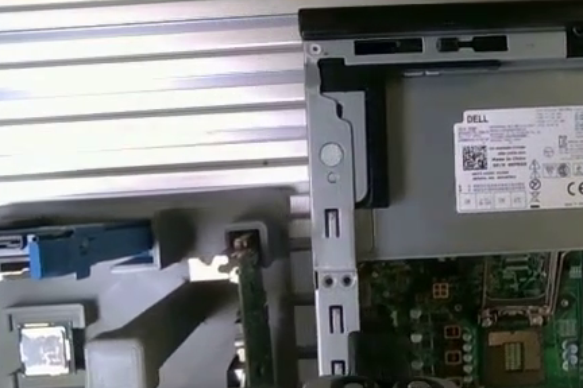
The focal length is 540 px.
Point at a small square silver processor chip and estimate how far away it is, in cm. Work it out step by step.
Position in the image: (43, 342)
Endpoints: (19, 351), (70, 348)
Span in the image = sqrt((70 - 19)^2 + (351 - 348)^2) = 51 px
Real span: about 3.5 cm
Depth = focal length * real span / span in the image = 540 * 3.5 / 51 = 37.1 cm
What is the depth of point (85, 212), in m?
0.378
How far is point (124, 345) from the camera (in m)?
0.238
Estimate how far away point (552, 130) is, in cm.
22.2
